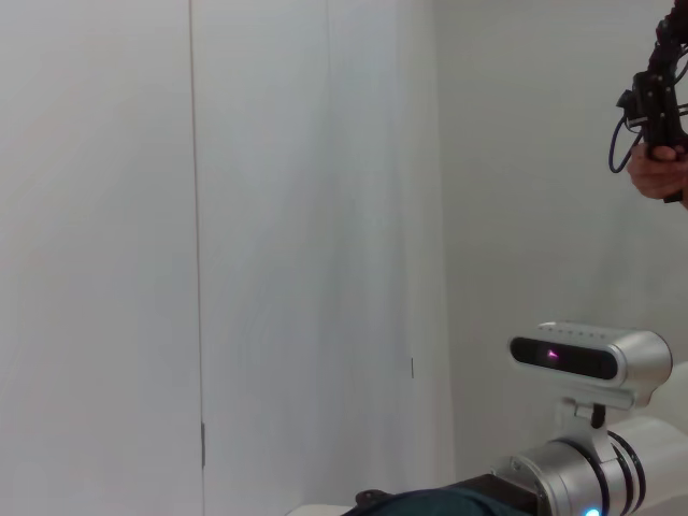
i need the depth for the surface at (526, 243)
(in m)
Roughly 1.52 meters from the viewpoint.
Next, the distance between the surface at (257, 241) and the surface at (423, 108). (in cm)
Approximately 85 centimeters.
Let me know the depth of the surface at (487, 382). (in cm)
Roughly 155 centimeters from the viewpoint.
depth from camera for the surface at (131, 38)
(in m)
I'd say 0.58 meters.
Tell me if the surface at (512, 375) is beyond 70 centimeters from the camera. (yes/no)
Yes
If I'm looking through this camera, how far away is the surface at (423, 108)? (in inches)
59 inches or so.
